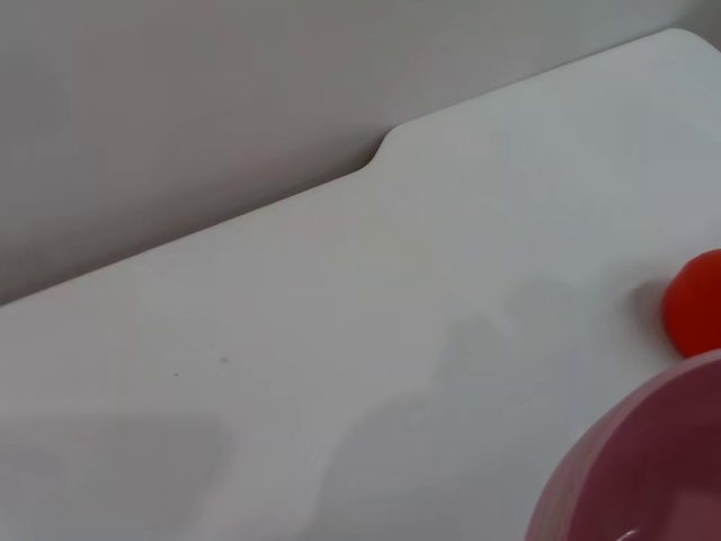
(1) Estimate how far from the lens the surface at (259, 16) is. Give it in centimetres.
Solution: It's 33.2 centimetres away.
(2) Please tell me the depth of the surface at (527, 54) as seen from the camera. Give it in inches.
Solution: I'd estimate 20.1 inches.
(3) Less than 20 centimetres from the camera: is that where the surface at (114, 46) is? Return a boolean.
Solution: False
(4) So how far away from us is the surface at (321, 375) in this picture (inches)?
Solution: Estimated at 13.5 inches.
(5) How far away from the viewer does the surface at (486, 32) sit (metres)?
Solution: Looks like 0.456 metres.
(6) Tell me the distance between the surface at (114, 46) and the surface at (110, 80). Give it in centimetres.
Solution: Straight line: 1.8 centimetres.
